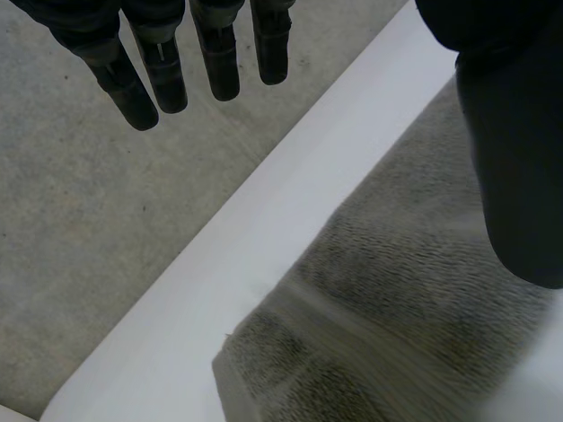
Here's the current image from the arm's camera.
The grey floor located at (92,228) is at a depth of 0.569 m.
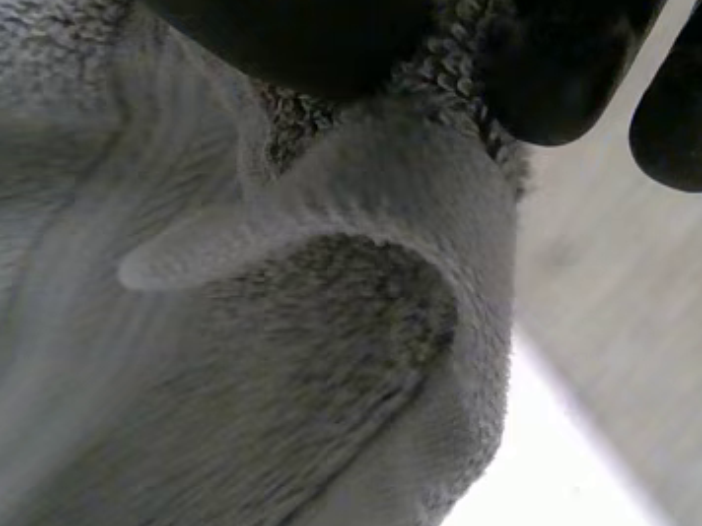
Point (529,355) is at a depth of 0.625 m.
